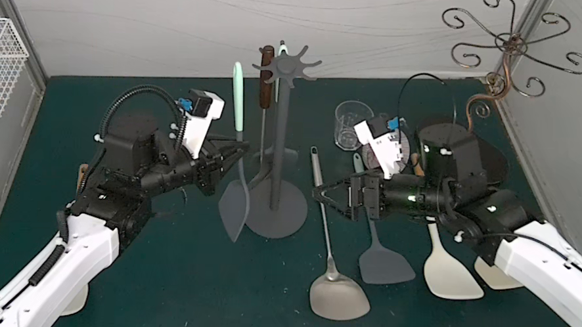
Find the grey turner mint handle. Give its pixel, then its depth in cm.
(379, 265), 89.9 cm
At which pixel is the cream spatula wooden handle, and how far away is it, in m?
(447, 276), 0.883 m
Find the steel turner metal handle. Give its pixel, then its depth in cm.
(330, 290), 88.5 cm
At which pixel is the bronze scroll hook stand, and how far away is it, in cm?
(516, 46), 85.3 cm
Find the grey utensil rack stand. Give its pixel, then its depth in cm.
(265, 200), 99.4 cm
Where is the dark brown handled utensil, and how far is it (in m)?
(266, 51), 0.708 m
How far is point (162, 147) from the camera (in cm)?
61.8
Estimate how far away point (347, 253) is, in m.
0.933
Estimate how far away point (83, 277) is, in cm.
52.9
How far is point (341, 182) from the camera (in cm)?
66.8
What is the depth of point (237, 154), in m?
0.755
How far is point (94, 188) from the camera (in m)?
0.633
